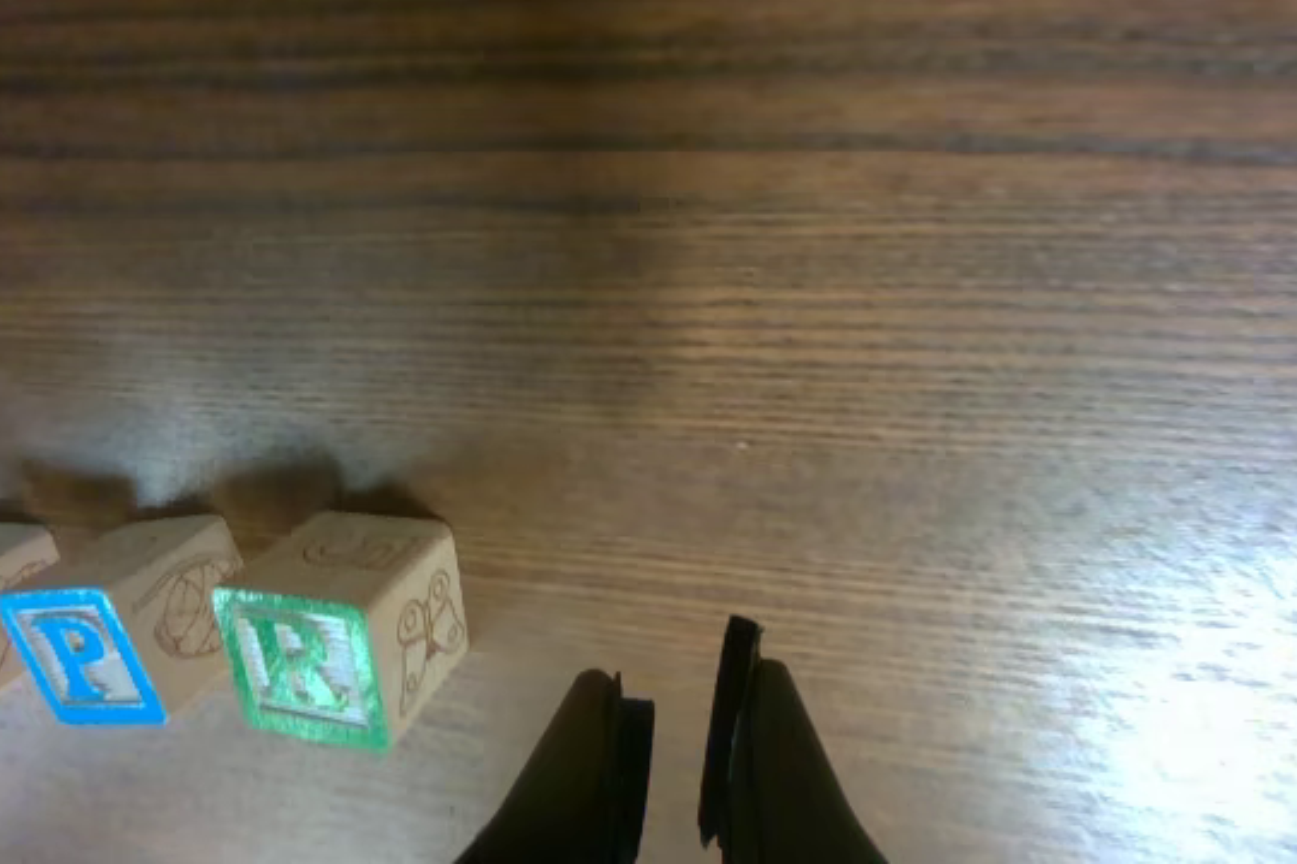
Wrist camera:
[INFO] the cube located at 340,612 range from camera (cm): 12.5
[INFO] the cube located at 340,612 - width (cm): 4.3
